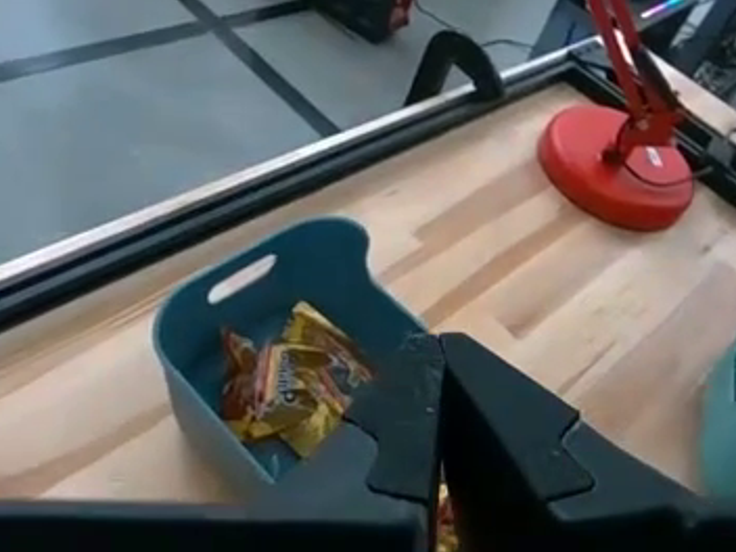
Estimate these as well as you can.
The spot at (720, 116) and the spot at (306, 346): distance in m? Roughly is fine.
0.61
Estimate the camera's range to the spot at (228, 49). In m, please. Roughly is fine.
2.10
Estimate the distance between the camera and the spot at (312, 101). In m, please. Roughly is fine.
2.03
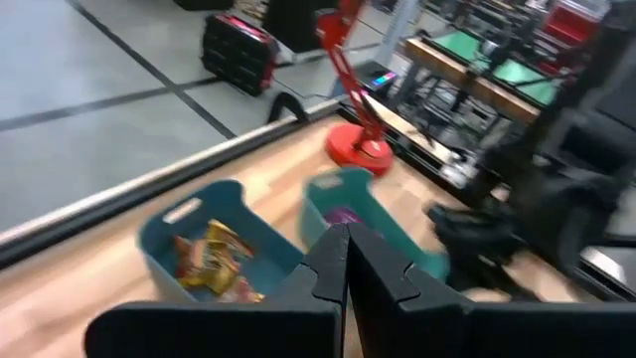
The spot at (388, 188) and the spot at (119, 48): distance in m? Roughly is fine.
2.38
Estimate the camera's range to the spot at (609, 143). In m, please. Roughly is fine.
0.30
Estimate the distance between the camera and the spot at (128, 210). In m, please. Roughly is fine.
0.41
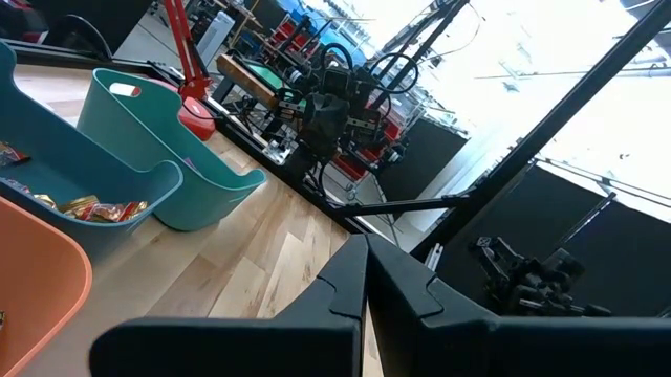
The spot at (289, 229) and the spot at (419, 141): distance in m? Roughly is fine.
4.70
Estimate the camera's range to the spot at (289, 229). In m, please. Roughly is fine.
0.58
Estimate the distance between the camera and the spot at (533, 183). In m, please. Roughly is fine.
3.12
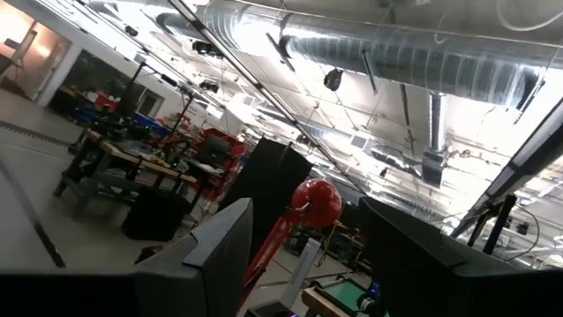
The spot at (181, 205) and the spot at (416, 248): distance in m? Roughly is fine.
3.96
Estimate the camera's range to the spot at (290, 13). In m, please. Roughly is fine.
3.14
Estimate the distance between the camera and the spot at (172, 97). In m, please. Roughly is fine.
5.58
